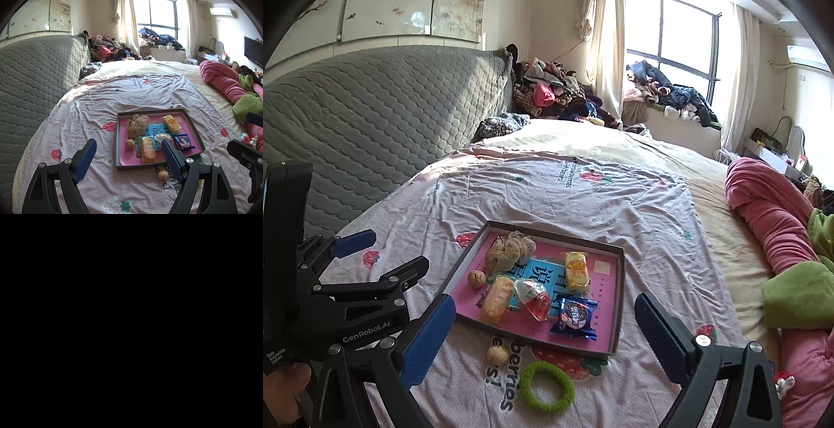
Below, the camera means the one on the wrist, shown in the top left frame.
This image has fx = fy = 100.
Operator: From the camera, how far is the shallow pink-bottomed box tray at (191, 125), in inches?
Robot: Around 14.2 inches
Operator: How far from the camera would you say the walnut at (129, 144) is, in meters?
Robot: Around 0.315 meters
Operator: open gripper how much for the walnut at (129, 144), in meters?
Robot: Around 0.033 meters
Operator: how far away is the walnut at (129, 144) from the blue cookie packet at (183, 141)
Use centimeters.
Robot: Around 18.1 centimeters
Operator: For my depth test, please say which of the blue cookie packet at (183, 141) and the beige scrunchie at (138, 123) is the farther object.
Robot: The beige scrunchie
